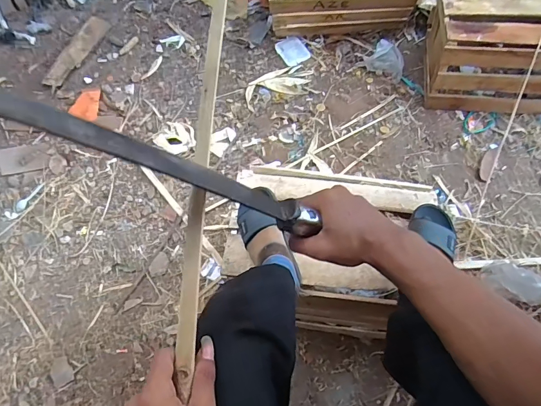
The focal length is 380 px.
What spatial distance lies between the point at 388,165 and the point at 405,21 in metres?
0.792

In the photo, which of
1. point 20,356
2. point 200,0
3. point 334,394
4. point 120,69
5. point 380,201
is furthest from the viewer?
point 200,0

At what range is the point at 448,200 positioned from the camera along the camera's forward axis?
1424 millimetres

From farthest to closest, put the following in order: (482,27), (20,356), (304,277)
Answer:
(482,27) → (20,356) → (304,277)

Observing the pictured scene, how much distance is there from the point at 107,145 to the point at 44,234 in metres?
1.370

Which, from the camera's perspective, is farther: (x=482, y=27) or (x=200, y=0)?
(x=200, y=0)

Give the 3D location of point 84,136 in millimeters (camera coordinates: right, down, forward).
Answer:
(-139, -50, 286)

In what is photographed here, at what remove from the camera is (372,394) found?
1126mm

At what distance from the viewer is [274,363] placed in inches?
16.35

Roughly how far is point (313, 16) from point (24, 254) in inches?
60.39

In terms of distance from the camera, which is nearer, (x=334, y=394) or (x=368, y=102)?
(x=334, y=394)

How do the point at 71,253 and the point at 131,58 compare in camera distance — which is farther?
the point at 131,58

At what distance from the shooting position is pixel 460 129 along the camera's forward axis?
1.578m

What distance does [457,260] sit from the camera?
131.8 centimetres

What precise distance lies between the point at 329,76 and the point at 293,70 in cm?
17.1

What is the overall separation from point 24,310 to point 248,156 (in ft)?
3.194

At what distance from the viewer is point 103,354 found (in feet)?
4.053

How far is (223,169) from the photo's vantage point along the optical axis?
1531 millimetres

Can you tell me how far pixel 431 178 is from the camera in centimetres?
147.6

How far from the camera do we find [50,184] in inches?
61.05

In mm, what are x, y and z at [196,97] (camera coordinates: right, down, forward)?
(-333, -478, 1722)

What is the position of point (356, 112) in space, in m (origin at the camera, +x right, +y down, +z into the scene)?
(0.373, -0.391, 1.627)

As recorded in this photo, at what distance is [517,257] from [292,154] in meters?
0.890
